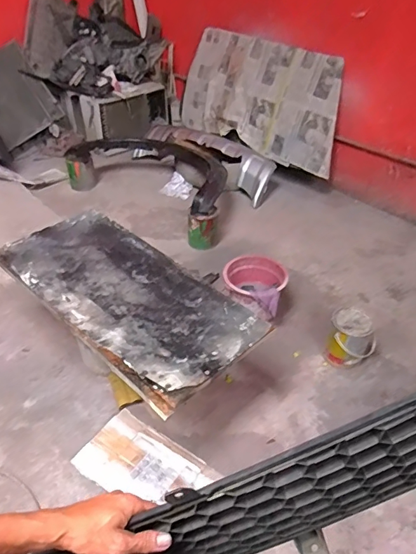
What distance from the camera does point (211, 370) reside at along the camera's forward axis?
128.6cm

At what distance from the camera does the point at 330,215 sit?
8.505 ft

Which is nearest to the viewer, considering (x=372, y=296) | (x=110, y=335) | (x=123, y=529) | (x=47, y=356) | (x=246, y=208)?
(x=123, y=529)

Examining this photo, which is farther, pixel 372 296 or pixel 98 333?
pixel 372 296

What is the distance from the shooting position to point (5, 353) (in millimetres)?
1778

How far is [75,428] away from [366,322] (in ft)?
3.808

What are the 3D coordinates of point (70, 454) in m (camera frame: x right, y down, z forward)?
(-0.468, 0.603, 1.455)

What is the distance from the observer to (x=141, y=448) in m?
1.472

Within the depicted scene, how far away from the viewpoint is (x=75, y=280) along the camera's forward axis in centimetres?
157.5

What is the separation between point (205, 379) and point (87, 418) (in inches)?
22.40

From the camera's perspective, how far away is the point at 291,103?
8.629ft

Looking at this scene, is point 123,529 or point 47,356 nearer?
point 123,529

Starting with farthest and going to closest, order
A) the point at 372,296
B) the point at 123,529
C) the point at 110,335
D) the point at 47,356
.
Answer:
the point at 372,296 > the point at 47,356 > the point at 110,335 > the point at 123,529

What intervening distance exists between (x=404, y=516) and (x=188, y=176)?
2156 mm

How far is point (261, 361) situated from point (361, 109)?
163.2cm

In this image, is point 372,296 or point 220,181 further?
point 220,181

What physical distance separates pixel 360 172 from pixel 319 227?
17.44 inches

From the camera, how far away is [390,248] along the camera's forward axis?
2.381 metres

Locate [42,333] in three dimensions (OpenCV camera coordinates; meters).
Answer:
(-0.695, 0.240, 1.854)

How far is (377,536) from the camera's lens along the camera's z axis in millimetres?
1278

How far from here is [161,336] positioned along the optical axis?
1398mm

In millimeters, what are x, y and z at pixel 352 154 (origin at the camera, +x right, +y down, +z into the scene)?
(832, -693, 2660)

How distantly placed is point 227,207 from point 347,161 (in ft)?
2.440
